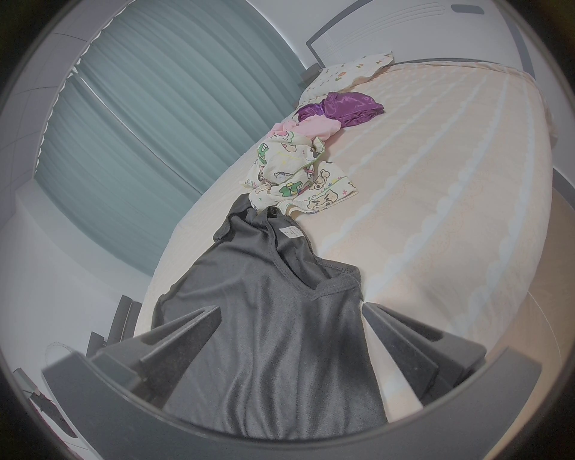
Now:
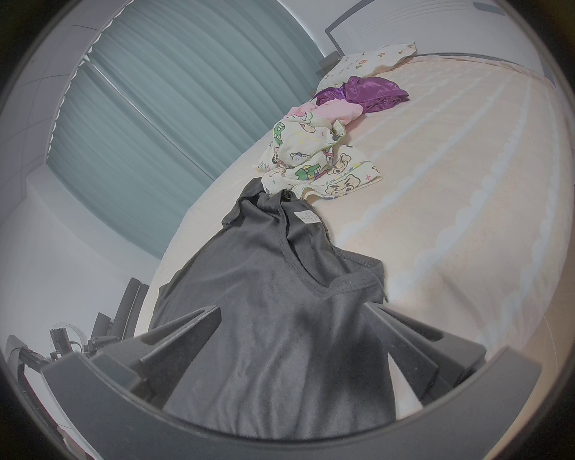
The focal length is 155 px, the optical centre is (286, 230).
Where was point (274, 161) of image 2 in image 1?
[260, 178]
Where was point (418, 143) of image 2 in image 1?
[390, 156]
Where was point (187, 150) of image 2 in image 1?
[173, 165]
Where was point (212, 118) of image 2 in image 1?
[198, 132]
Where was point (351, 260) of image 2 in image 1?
[331, 268]
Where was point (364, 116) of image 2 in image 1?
[342, 131]
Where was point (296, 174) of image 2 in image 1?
[280, 191]
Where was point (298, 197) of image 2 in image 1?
[283, 213]
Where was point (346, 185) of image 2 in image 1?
[325, 200]
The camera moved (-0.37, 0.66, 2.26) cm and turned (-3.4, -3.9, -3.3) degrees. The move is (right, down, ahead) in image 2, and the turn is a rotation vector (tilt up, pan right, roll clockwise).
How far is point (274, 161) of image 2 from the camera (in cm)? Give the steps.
Same point in image 1: (260, 178)
Lens distortion: small
Corrected for the turn = (260, 178) rotated by (3.4, 3.9, 3.3) degrees = (274, 167)
Disparity in y = 167 − 161 = 6 px, too small to triangulate
Depth ≈ 30.8 cm
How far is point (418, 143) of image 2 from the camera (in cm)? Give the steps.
Same point in image 1: (390, 156)
Lens distortion: too large to triangulate
Depth ≈ 16.2 cm
